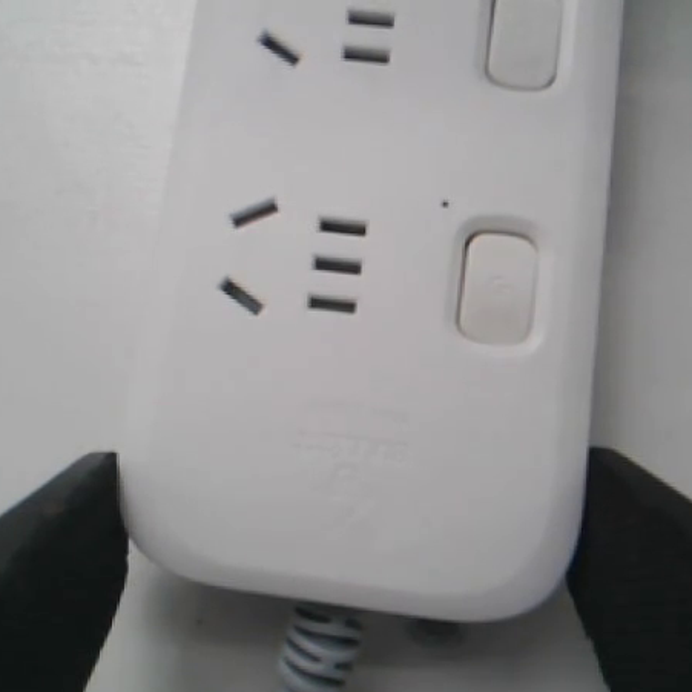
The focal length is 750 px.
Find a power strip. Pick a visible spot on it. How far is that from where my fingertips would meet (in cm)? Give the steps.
Where the fingertips would meet: pixel (352, 535), depth ≈ 12.0 cm
Power strip: pixel (361, 405), depth ≈ 10.6 cm
Forward = object depth − fingertip depth = 10.6 − 12.0 = -1.4 cm
Right of the fingertips ≈ 0.1 cm
Down from the fingertips ≈ -2.2 cm
Straight-line distance = √(forward² + right² + down²) = √((-1.4)² + 0.1² + (-2.2)²) = 2.6 cm
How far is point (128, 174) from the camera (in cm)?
15.1
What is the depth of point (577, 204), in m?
0.11
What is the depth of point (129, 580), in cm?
9.2
